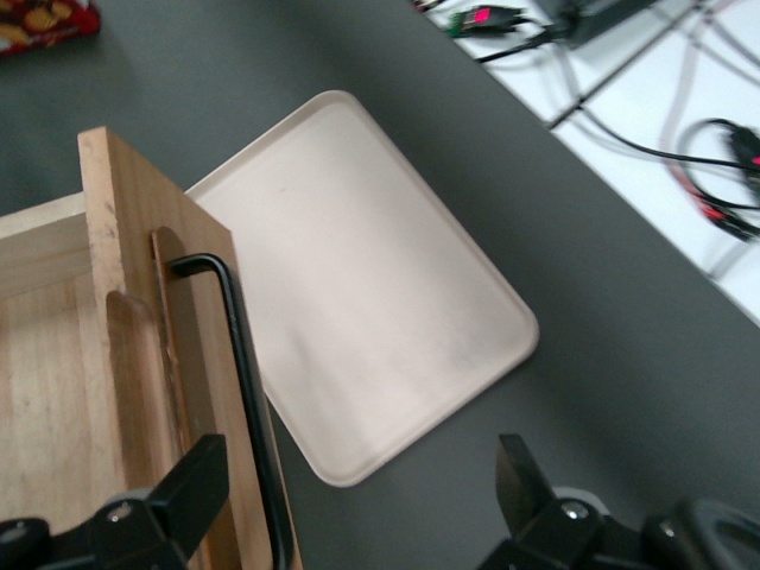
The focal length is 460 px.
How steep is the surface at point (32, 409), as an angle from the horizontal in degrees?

4

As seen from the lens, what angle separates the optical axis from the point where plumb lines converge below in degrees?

14

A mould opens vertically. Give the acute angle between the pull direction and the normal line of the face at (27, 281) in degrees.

74

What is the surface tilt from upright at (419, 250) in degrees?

90

